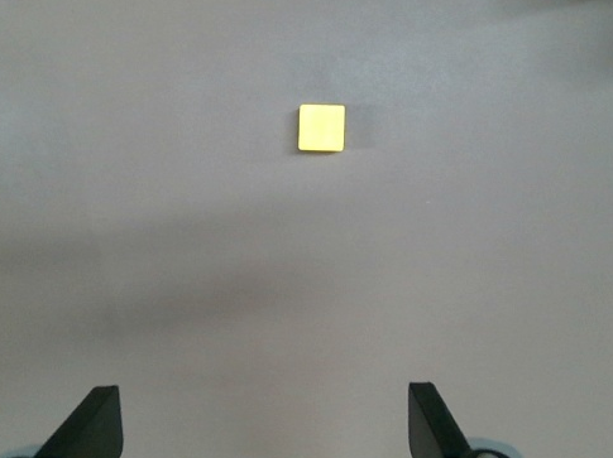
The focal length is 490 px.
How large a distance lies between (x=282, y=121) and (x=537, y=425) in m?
0.51

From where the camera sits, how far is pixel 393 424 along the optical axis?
646 millimetres

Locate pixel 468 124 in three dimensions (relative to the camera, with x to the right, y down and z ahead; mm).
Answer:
(191, -124, 577)

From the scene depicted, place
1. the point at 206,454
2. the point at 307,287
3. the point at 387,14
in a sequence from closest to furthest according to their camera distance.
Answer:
the point at 387,14 < the point at 307,287 < the point at 206,454

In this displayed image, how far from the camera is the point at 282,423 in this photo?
2.118ft

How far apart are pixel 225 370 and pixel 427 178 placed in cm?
35.1

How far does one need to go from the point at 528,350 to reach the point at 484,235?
16.2cm

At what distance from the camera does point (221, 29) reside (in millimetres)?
557

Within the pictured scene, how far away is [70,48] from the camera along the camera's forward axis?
22.06 inches

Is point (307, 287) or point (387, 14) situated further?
point (307, 287)

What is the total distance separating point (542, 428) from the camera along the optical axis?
647mm

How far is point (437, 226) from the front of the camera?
0.60m

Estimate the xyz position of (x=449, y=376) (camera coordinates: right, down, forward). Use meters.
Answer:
(0.183, 0.189, 0.634)

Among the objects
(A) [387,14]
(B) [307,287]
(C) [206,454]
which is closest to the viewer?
(A) [387,14]

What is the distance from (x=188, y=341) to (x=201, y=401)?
0.277ft

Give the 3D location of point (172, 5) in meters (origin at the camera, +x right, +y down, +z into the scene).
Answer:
(-0.155, -0.259, 0.552)

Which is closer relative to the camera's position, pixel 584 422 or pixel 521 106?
pixel 521 106

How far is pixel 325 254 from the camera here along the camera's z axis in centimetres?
60.5

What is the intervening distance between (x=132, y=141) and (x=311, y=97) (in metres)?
0.22

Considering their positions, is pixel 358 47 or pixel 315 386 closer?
pixel 358 47

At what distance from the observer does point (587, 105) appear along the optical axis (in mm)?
573

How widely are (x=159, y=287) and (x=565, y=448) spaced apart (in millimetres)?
569

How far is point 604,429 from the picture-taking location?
25.48 inches
